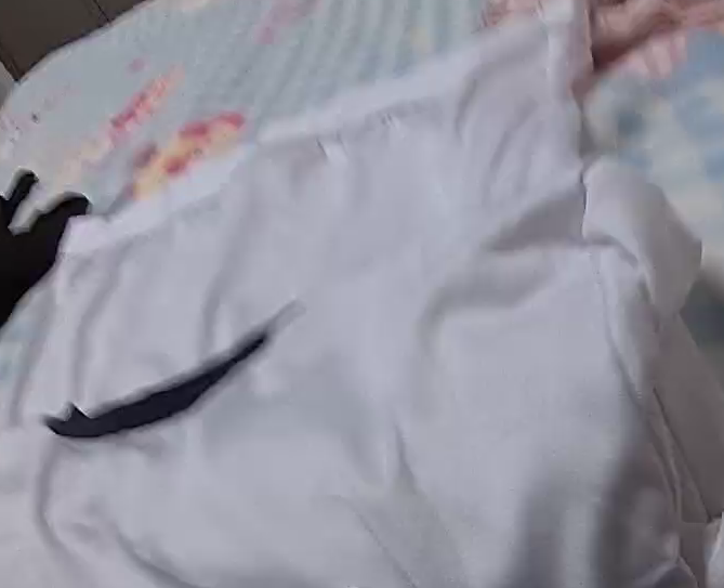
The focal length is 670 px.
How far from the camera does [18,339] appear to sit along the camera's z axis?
1.392 ft

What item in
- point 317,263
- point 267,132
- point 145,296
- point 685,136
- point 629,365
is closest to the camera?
point 629,365

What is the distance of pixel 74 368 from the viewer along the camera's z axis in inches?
12.97

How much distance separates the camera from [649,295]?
121mm

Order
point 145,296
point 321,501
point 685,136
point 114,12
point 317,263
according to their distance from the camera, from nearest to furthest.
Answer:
point 321,501 < point 685,136 < point 317,263 < point 145,296 < point 114,12

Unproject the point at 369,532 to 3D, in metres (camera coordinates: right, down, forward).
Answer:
(0.001, 0.046, 0.125)

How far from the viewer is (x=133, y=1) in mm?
2494

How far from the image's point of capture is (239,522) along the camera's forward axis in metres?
0.15

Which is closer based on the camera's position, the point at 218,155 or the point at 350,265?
the point at 350,265

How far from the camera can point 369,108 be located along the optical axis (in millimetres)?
376

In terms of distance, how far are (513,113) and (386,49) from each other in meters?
0.24

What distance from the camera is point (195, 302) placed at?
30.7 centimetres

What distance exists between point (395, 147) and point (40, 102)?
130.8 cm

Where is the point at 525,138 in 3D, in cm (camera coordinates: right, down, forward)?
(5.5, -5.7, 22.9)

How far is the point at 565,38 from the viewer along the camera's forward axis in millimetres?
276

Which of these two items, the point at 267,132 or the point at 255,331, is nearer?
the point at 255,331

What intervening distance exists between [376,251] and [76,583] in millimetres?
157

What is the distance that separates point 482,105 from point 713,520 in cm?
20.2

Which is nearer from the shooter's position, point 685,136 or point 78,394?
point 685,136

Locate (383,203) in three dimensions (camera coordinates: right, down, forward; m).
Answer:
(0.008, -0.037, 0.271)

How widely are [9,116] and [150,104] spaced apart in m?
0.92

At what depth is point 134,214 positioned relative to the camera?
461 mm

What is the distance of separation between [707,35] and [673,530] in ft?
0.90
